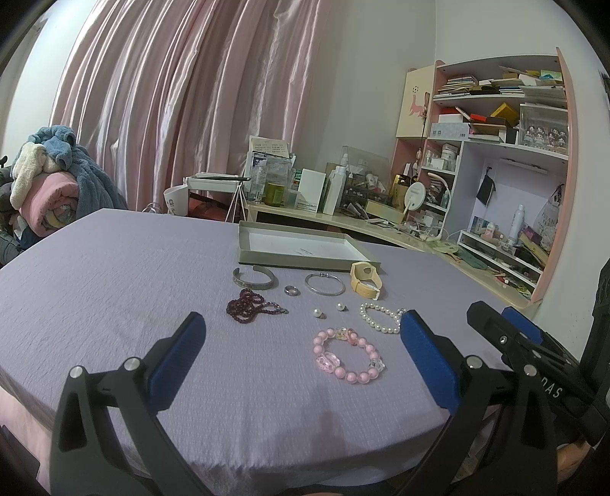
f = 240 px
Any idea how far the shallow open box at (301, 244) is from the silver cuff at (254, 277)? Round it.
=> 0.22 m.
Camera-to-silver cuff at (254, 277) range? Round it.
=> 0.37 m.
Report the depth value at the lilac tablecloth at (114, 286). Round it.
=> 0.25 m.
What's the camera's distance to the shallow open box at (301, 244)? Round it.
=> 0.57 m.
